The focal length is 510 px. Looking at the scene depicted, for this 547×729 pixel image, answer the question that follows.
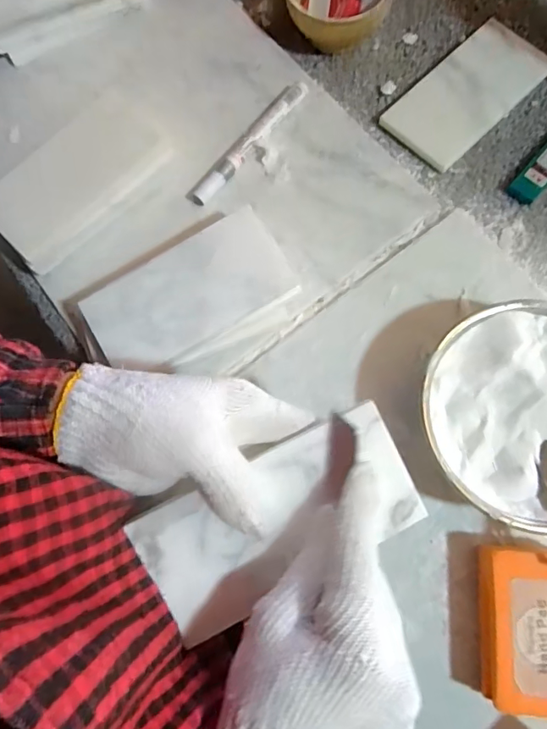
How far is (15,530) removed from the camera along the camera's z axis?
0.662ft

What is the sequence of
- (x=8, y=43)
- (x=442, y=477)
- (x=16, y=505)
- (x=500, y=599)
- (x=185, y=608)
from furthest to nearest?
1. (x=8, y=43)
2. (x=442, y=477)
3. (x=500, y=599)
4. (x=185, y=608)
5. (x=16, y=505)

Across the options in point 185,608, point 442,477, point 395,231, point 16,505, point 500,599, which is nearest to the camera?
point 16,505

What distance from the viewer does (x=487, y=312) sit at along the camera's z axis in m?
0.349

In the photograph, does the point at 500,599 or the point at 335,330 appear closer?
the point at 500,599

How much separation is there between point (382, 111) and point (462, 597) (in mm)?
403

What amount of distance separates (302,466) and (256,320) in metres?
0.138

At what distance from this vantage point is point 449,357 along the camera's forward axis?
0.346 meters

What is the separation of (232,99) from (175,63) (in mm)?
72

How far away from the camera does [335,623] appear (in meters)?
0.224

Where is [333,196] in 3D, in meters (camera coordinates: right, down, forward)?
(0.051, -0.143, 0.427)

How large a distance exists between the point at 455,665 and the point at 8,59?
2.102ft

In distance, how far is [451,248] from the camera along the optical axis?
0.416m

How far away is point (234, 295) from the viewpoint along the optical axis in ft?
1.228

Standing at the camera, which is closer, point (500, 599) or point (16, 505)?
point (16, 505)

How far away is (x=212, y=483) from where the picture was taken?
0.251 meters

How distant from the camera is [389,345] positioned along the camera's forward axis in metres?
0.399

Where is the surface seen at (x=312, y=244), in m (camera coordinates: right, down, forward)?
(0.032, -0.100, 0.418)

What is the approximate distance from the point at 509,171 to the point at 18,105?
46.0cm

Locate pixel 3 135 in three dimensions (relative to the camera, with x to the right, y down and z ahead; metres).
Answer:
(-0.255, -0.217, 0.481)

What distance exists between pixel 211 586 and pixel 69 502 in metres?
0.094

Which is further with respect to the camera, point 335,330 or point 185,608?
point 335,330

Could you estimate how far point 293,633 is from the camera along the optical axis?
230 mm
